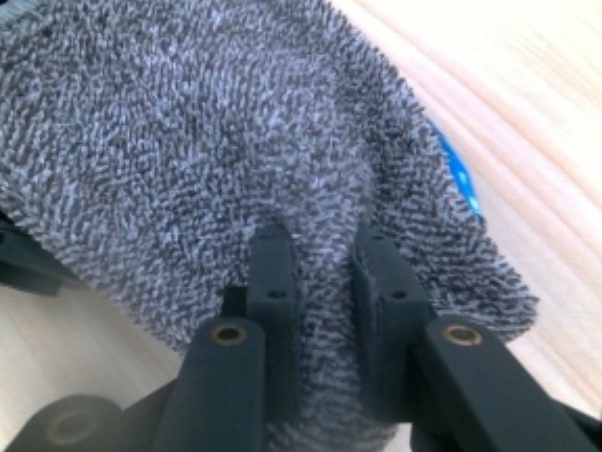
Looking at this photo, is the spot at column 536, row 34 farther from the camera than the spot at column 128, row 222?
yes
Is the spot at column 360, row 120 further back in the scene than the spot at column 291, row 208?
yes
What distance is the cloth located at column 180, row 132 from the camera at (millimeters)? Just the number.
100
What distance is the spot at column 141, row 103 from the camera at (millimeters)? Just the number.
100
Quick one: depth of the spot at column 80, row 325 (millimeters)? Just the number.
145
What distance separates the spot at column 387, row 390 from the camera (millimeters)? Just the number.
76
